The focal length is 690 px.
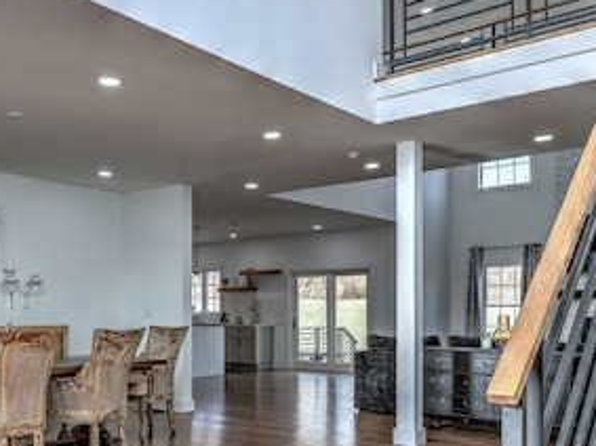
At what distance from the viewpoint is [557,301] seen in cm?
138

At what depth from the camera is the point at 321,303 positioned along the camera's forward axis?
13.0m

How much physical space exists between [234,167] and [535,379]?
5.76 m

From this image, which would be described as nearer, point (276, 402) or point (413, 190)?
point (413, 190)

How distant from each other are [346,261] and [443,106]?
754 centimetres

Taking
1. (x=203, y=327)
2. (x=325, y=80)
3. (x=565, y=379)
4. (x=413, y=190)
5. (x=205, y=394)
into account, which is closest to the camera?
(x=565, y=379)

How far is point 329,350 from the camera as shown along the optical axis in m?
12.5

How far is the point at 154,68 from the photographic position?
4.05m

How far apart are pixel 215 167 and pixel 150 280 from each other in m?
1.72

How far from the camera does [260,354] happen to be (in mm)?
12986

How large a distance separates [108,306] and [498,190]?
6.73 meters

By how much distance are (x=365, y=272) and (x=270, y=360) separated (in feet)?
8.36

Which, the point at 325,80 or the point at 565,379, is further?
the point at 325,80

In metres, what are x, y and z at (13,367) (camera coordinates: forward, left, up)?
(3.96, 1.74, -0.88)

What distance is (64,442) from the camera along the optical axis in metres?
5.21

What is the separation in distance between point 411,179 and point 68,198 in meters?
3.75

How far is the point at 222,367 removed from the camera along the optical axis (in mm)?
10899

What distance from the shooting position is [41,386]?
416 centimetres

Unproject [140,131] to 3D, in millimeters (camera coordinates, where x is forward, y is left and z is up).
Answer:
(5404, 1252, 714)

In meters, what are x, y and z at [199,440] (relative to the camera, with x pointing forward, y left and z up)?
(5.61, 0.84, -1.85)

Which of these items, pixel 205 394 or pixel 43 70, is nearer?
pixel 43 70

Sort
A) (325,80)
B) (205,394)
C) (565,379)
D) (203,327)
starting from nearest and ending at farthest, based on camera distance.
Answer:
(565,379) → (325,80) → (205,394) → (203,327)

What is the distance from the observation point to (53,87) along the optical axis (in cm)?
430
